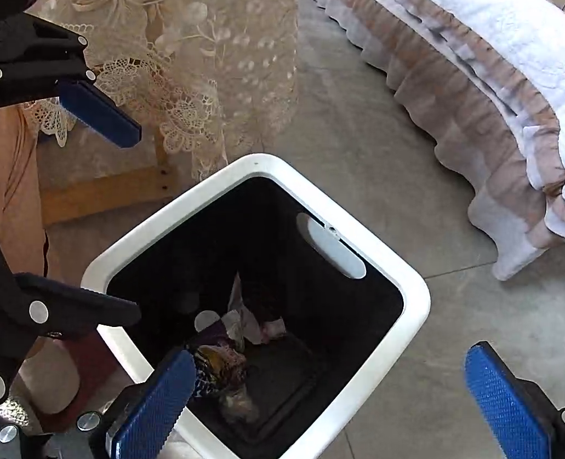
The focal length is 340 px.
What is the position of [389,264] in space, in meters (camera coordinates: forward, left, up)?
(0.259, -0.085, -0.028)

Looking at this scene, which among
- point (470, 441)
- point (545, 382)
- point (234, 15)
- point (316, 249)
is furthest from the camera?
point (545, 382)

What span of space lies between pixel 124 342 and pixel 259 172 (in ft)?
0.584

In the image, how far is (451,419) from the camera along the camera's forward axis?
0.439 meters

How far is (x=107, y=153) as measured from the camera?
0.479 metres

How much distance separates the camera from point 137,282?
0.259 m

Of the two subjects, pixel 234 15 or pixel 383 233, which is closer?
pixel 234 15

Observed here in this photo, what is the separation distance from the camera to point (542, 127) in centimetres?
40.0

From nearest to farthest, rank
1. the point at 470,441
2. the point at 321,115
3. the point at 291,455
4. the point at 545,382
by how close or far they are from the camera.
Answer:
the point at 291,455 → the point at 470,441 → the point at 545,382 → the point at 321,115

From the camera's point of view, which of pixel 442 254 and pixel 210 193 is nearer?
pixel 210 193

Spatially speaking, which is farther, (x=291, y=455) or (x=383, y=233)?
(x=383, y=233)

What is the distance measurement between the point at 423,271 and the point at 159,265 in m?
0.496

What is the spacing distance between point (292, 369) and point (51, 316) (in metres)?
0.420

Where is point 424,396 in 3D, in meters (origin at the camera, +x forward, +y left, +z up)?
(0.463, -0.226, -0.270)

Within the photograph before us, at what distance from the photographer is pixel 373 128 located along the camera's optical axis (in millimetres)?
819

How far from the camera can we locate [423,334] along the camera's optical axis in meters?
0.524

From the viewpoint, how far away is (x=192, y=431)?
0.560ft

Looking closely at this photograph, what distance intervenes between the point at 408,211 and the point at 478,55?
373 millimetres

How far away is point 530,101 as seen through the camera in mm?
428

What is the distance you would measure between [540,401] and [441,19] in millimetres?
833

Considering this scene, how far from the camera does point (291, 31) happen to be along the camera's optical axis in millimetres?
443

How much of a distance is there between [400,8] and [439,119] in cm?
37.6

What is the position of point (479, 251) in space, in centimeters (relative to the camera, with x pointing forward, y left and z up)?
(63.9, -42.4, -4.1)
